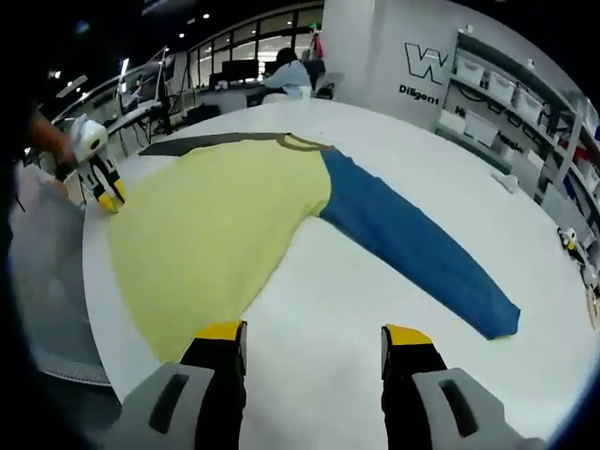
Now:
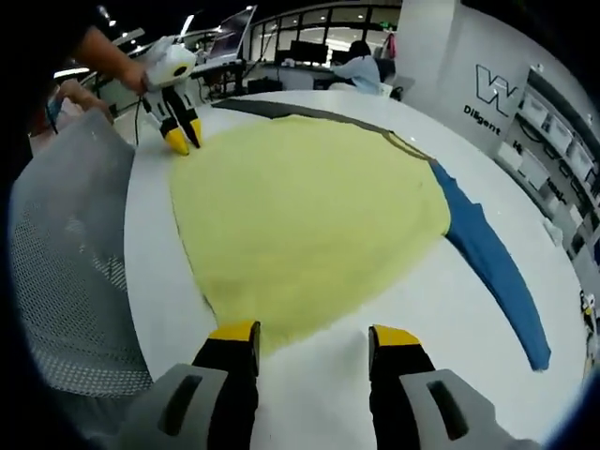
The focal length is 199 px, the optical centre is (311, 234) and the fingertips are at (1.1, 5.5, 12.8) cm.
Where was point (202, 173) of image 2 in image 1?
[131, 224]
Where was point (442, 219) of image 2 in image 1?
[323, 201]
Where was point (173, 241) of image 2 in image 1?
[117, 294]
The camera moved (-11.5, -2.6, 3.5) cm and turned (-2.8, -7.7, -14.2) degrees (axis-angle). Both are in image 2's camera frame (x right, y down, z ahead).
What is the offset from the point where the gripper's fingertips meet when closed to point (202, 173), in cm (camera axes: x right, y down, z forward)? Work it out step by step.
Same point in image 1: (131, 224)
Lens distortion: too large to triangulate
Depth by eye ≈ 21.3 cm
Right of the camera ≈ -13.5 cm
Down from the camera ≈ -7.5 cm
From the fingertips = (right, down, depth) − fingertips = (-13.5, -7.5, 21.3) − (1.1, 5.5, 12.8) = (-14.6, -13.0, 8.5) cm
Would closing now pinch that exact spot? no
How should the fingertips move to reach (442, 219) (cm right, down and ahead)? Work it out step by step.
Same point in image 1: (323, 201)
Lens distortion: too large to triangulate
Depth by eye ≈ 20.5 cm
Right of the camera ≈ 16.2 cm
Down from the camera ≈ -1.8 cm
From the fingertips = (right, down, depth) − fingertips = (16.2, -1.8, 20.5) − (1.1, 5.5, 12.8) = (15.1, -7.3, 7.7) cm
Would closing now pinch that exact spot? no
